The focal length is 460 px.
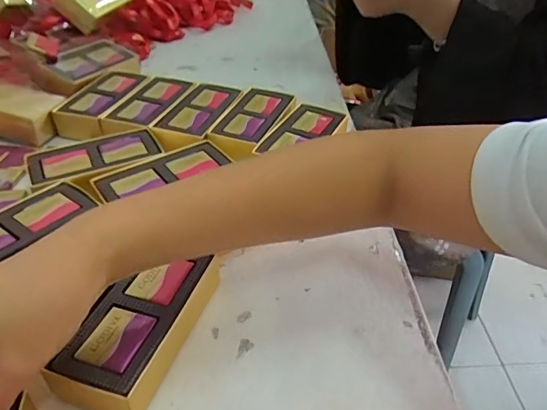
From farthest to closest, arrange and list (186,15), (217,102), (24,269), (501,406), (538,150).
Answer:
1. (501,406)
2. (186,15)
3. (217,102)
4. (538,150)
5. (24,269)

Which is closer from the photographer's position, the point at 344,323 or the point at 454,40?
the point at 344,323

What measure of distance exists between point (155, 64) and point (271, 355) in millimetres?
502

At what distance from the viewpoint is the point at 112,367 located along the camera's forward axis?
0.25 metres

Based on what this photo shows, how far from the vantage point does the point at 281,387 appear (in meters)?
0.28

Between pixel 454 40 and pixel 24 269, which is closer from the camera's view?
pixel 24 269

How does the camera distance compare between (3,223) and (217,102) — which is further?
(217,102)

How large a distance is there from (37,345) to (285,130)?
0.30 metres

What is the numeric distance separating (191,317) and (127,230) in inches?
3.99

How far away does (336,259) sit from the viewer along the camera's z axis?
362 millimetres

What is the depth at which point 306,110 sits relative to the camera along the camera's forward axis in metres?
0.48

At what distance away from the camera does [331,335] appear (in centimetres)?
30.9

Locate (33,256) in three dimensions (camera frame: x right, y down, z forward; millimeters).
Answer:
(-113, 24, 218)

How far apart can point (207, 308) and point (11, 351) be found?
135mm

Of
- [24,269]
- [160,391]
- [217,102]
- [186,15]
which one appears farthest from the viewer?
[186,15]

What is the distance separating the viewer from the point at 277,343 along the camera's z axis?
304 mm

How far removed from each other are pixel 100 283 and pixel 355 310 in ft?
0.58

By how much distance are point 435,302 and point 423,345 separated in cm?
94.4

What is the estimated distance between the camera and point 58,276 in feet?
0.71

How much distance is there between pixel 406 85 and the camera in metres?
0.78

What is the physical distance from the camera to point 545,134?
9.53 inches

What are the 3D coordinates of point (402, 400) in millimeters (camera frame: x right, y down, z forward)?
(77, 116, 275)

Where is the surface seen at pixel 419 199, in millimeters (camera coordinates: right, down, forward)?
(92, -4, 290)
